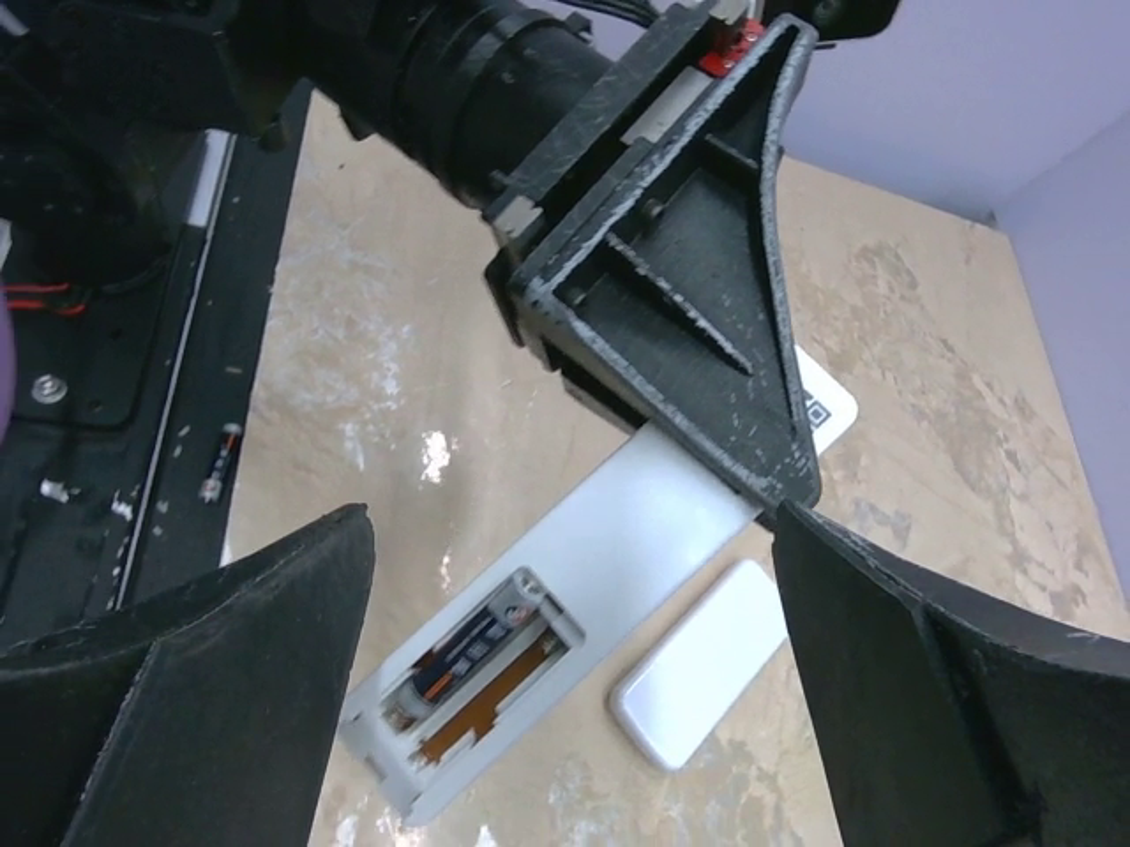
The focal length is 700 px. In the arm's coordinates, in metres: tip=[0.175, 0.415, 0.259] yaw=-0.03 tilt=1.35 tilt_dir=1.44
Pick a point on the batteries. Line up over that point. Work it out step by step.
Batteries: at (472, 655)
Going straight down, the gripper lands at: (536, 546)
Gap right in the picture ~ -0.010 m
Gap up in the picture ~ -0.024 m
Picture right, in the arm's axes = (cos(yaw), sin(yaw)) = (cos(-0.03), sin(-0.03)) = (1.000, -0.030)
Picture up, in the arm's axes = (-sin(yaw), cos(yaw)) = (0.030, 1.000)
Move = gap right * picture right + gap up * picture up = -0.010 * (1.000, -0.030) + (-0.024) * (0.030, 1.000) = (-0.011, -0.024) m
Goal = tip + move = (0.175, 0.415) + (-0.011, -0.024) = (0.164, 0.391) m
Length of the move = sqrt((-0.011)**2 + (-0.024)**2) = 0.026 m
Already lined up (within 0.02 m)? 0.026 >= 0.02, so no
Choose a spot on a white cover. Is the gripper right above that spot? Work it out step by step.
White cover: at (698, 667)
Going straight down, the gripper lands at: (536, 546)
Gap right in the picture ~ 0.170 m
Gap up in the picture ~ 0.004 m
Picture right, in the arm's axes = (cos(yaw), sin(yaw)) = (cos(-0.03), sin(-0.03)) = (1.000, -0.030)
Picture up, in the arm's axes = (-sin(yaw), cos(yaw)) = (0.030, 1.000)
Move = gap right * picture right + gap up * picture up = 0.170 * (1.000, -0.030) + 0.004 * (0.030, 1.000) = (0.170, -0.001) m
Goal = tip + move = (0.175, 0.415) + (0.170, -0.001) = (0.345, 0.414) m
Length of the move = sqrt(0.170**2 + (-0.001)**2) = 0.170 m
Lined up (within 0.02 m)? 0.170 >= 0.02, so no
